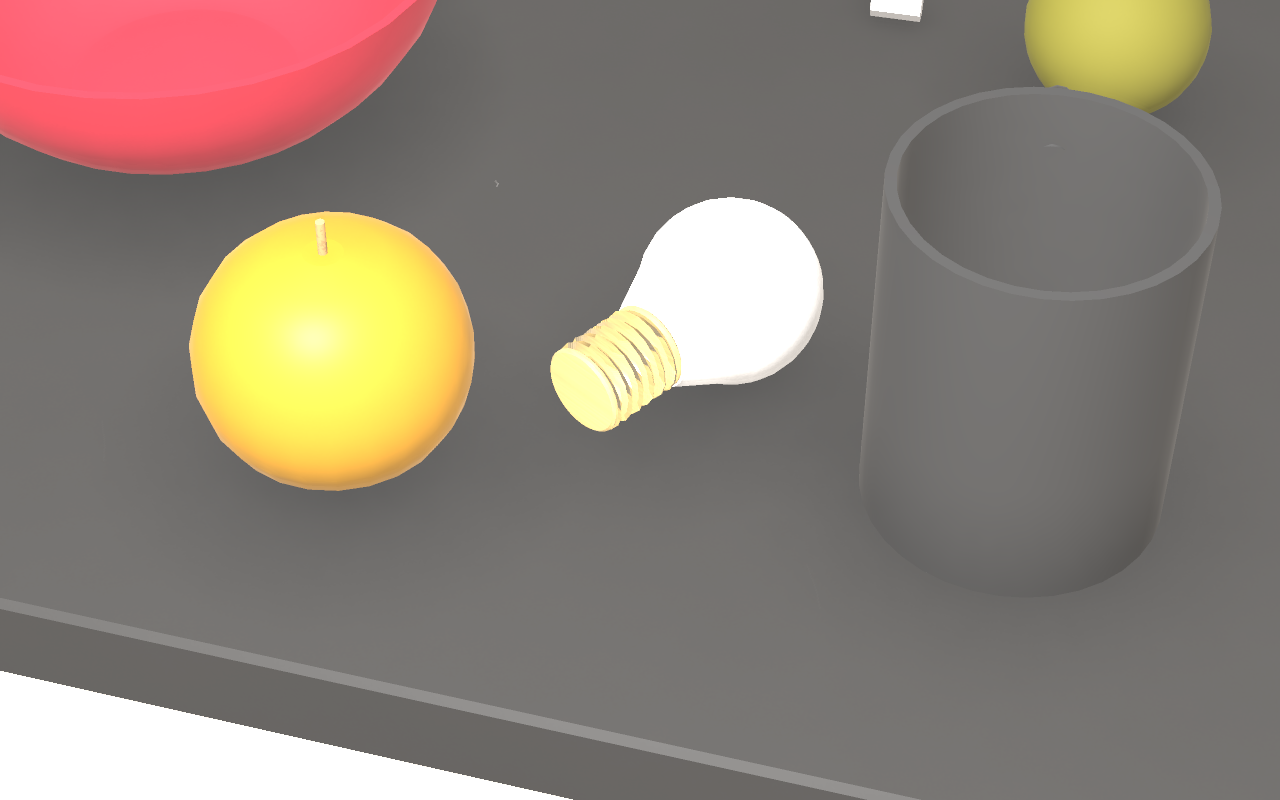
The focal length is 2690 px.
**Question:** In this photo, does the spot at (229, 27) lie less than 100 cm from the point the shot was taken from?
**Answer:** yes

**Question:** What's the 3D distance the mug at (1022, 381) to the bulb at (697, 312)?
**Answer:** 10.7 cm

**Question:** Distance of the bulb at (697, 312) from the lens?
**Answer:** 71.6 cm

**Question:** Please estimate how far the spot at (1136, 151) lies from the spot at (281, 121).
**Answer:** 24.5 cm

